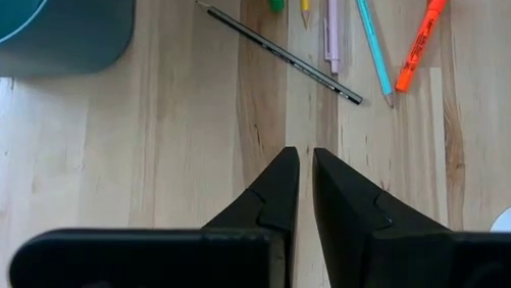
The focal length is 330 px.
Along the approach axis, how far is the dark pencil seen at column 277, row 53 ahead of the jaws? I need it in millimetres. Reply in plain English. The forward distance from the fingertips along the gripper's axis to the dark pencil seen at column 277, row 53 is 192 millimetres.
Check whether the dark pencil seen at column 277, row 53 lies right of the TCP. No.
